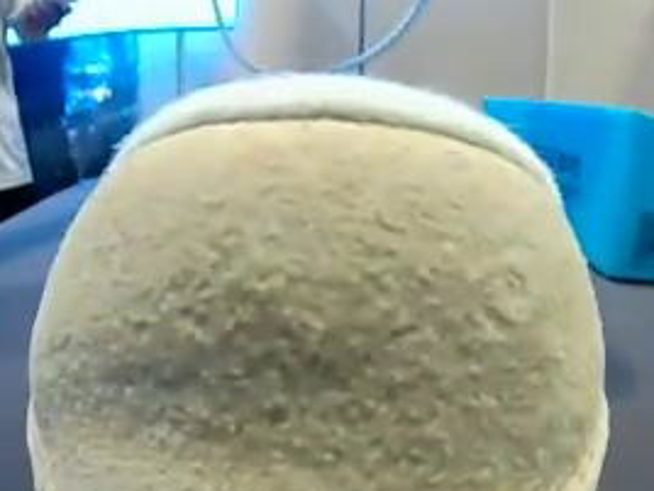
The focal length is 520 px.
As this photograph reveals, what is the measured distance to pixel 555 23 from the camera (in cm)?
165.6

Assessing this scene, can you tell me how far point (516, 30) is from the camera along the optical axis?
5.573ft

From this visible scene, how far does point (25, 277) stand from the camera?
14.59 inches

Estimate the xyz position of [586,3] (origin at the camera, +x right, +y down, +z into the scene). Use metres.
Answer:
(0.978, -0.984, 1.658)

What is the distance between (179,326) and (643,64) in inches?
92.05

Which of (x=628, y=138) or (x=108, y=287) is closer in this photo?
(x=108, y=287)

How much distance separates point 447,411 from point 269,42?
2057 mm

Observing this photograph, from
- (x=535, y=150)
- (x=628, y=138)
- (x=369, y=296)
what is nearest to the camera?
(x=369, y=296)

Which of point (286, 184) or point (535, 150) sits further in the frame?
point (535, 150)

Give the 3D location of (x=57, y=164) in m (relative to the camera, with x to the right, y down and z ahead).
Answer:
(-1.094, -0.373, 1.898)

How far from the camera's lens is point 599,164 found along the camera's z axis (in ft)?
1.315

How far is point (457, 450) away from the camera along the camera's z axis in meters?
0.052

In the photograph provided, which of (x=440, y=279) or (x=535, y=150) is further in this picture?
(x=535, y=150)

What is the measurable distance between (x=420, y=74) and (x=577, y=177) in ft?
4.952

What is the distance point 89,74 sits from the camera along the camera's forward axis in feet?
6.487

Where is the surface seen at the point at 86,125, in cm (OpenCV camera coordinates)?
(-102.4, -55.6, 202.4)

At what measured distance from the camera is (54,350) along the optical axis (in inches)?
2.25

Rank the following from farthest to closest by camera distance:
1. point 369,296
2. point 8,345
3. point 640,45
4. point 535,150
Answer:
1. point 640,45
2. point 535,150
3. point 8,345
4. point 369,296

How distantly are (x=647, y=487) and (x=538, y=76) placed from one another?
1852mm

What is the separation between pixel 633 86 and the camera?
180.4 cm

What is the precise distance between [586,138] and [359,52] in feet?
5.182

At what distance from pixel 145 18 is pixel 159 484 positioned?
6.478 feet

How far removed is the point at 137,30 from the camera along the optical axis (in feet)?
5.628
